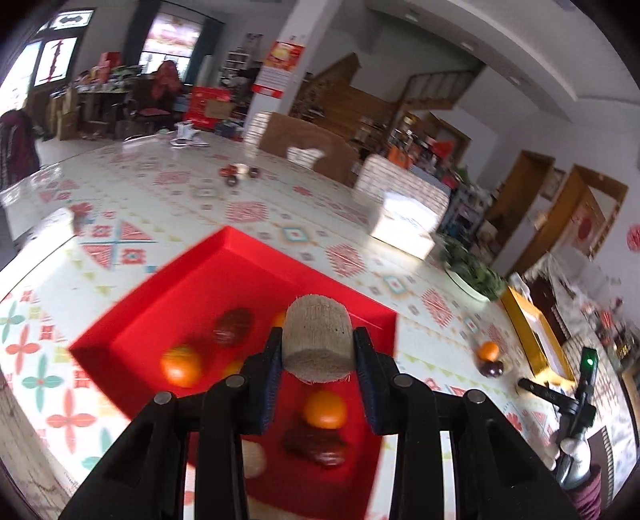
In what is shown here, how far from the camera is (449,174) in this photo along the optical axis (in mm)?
2531

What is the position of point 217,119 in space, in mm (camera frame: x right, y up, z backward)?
(-1112, 1631, -2148)

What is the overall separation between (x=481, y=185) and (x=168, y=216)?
5072mm

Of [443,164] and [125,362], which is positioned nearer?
[125,362]

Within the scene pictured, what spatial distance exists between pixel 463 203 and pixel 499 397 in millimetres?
4049

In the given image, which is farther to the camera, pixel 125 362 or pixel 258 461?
pixel 125 362

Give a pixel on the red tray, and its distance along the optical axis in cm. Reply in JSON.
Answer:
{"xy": [223, 256], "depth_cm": 28.8}

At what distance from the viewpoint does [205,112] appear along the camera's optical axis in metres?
2.054

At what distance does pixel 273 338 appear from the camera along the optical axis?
0.350ft

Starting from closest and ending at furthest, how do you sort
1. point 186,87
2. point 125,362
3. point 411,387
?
point 411,387 → point 125,362 → point 186,87

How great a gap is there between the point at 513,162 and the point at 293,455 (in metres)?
4.706

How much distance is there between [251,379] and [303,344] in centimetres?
2.7

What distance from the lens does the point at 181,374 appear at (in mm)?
143

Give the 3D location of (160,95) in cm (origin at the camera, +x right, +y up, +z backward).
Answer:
(-212.4, 233.5, -214.4)

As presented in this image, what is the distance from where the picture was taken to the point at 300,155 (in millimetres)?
912

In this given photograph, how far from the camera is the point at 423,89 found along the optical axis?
11.570 feet

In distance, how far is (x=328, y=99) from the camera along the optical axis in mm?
3447

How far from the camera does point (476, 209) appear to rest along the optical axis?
3.384 meters
